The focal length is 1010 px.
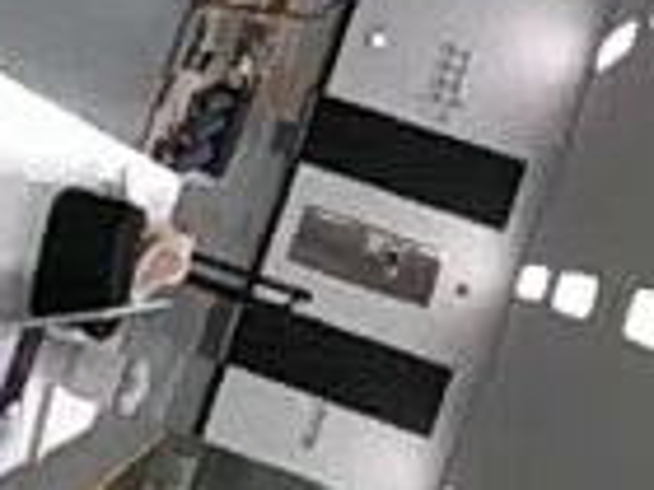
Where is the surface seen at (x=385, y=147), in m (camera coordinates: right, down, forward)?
(0.554, -0.969, 9.919)

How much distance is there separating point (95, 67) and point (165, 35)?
0.758 meters

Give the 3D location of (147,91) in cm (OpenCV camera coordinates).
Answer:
(-79.6, -68.2, 439.3)

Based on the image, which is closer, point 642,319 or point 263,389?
point 642,319

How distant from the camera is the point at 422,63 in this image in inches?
383.92

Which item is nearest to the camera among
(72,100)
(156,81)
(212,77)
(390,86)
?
(72,100)

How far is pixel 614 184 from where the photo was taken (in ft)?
24.935

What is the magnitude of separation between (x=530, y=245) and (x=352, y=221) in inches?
67.44

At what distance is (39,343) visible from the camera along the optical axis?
5.173 feet

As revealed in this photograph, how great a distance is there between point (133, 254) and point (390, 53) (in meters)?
8.490

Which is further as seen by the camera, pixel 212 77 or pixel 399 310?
pixel 399 310

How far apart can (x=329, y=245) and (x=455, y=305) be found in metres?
1.350

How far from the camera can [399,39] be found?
9749 millimetres

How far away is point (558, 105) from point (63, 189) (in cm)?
869.4

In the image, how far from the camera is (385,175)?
32.581 ft

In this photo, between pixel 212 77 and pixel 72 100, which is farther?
pixel 212 77

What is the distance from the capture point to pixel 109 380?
159.8 cm

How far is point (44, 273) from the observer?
1.492m

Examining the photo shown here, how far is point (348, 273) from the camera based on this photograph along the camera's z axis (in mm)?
9976

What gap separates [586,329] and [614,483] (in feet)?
5.918

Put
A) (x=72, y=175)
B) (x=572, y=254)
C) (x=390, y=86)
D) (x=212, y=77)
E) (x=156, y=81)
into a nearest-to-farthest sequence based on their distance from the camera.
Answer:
(x=72, y=175) → (x=156, y=81) → (x=212, y=77) → (x=572, y=254) → (x=390, y=86)

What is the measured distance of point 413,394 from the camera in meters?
9.909

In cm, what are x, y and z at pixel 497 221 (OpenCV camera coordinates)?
(162.1, -23.6, 985.0)
